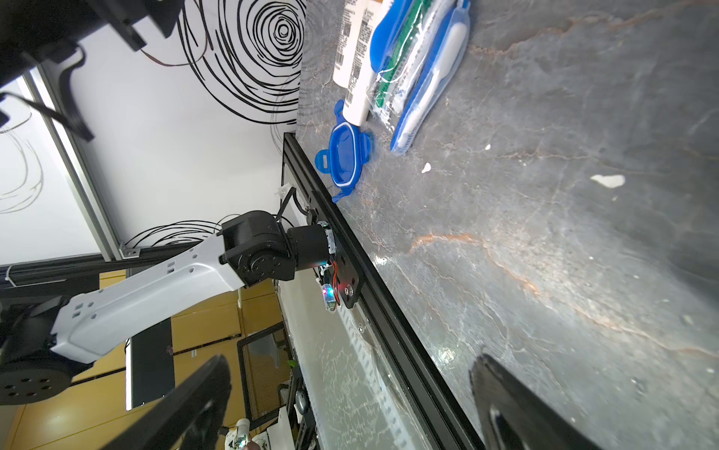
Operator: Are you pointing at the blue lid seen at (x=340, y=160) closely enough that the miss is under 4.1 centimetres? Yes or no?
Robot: Yes.
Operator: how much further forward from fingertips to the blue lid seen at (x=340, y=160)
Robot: Something like 293 millimetres.
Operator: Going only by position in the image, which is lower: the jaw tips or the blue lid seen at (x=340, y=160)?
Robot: The jaw tips are lower in the image.
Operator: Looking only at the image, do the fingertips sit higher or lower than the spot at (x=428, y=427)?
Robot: The fingertips are higher in the image.
